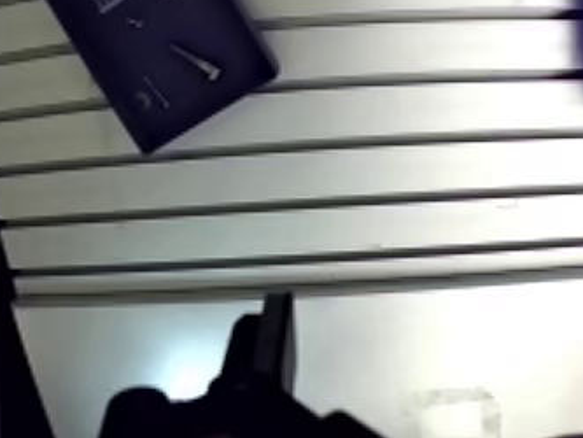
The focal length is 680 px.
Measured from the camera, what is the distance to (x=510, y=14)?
19.61 inches

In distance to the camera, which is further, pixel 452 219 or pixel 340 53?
pixel 452 219

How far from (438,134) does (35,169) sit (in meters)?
0.351

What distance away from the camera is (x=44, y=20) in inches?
20.37

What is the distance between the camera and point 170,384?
0.624m

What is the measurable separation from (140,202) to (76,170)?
0.212 ft

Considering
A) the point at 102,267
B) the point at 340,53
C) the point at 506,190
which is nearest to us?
the point at 340,53

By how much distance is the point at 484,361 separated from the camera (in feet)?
1.945

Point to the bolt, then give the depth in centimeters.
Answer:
[193, 63], 51.6 centimeters

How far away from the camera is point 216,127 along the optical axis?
0.542 m

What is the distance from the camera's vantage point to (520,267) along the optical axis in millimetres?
569

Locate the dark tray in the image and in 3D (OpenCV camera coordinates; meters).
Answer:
(79, 21), at (-0.172, -0.158, 0.508)

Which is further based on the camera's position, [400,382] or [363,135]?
[400,382]

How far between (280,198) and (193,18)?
0.165 meters

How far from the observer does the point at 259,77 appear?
1.675ft

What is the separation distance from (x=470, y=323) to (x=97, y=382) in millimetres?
360

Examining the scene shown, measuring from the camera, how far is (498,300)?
0.568 meters

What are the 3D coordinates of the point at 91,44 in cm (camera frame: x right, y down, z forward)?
(-16.3, -14.0, 51.5)

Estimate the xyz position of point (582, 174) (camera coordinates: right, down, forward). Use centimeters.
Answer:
(24.6, -3.9, 53.3)
